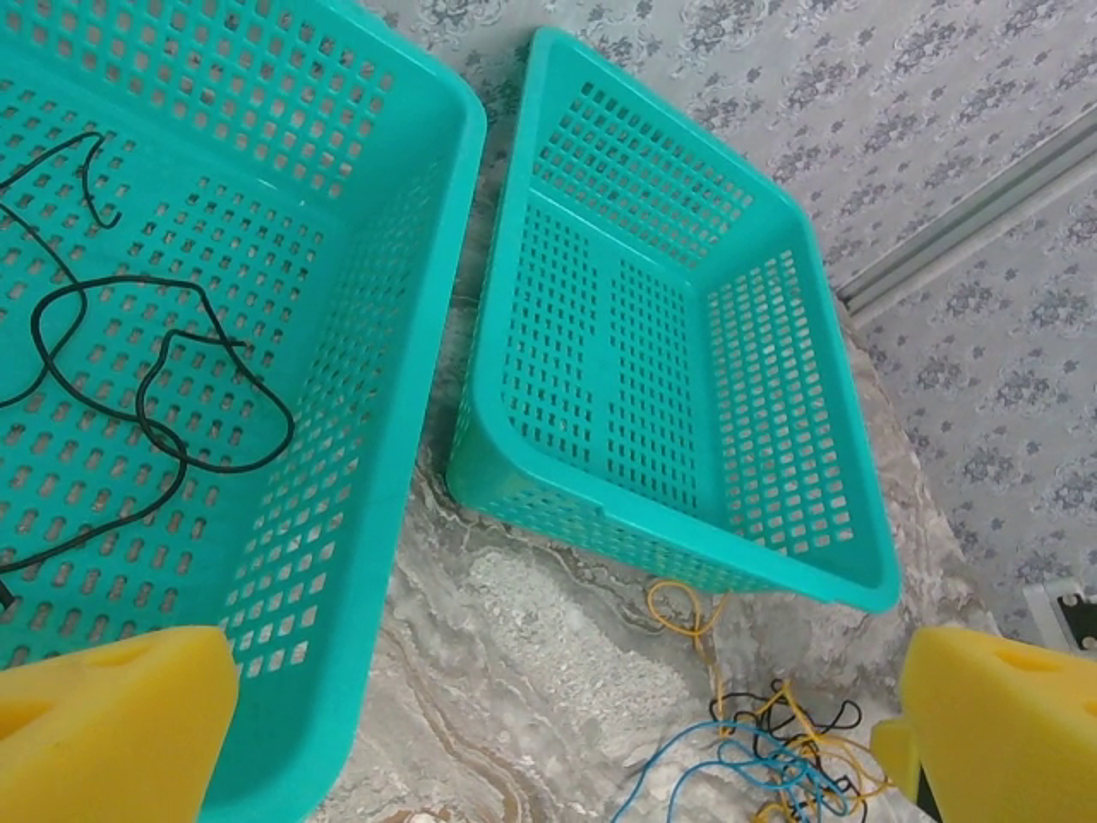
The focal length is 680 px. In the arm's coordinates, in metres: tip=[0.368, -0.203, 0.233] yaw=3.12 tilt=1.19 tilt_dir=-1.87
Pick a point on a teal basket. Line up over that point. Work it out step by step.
Teal basket: at (660, 419)
Where the gripper would land: (319, 776)
Offset right in the picture ≈ 0.216 m
Offset up in the picture ≈ 0.258 m
Picture right, in the arm's axes = (cos(yaw), sin(yaw)) = (cos(3.12), sin(3.12)) = (-1.000, 0.022)
Picture up, in the arm's axes = (-sin(yaw), cos(yaw)) = (-0.022, -1.000)
Move = offset right * picture right + offset up * picture up = 0.216 * (-1.000, 0.022) + 0.258 * (-0.022, -1.000) = (-0.222, -0.253) m
Target = tip + move = (0.368, -0.203) + (-0.222, -0.253) = (0.146, -0.456) m
Length of the move = sqrt((-0.222)^2 + (-0.253)^2) = 0.337 m
Already lined up (within 0.02 m)? 0.337 >= 0.02, so no
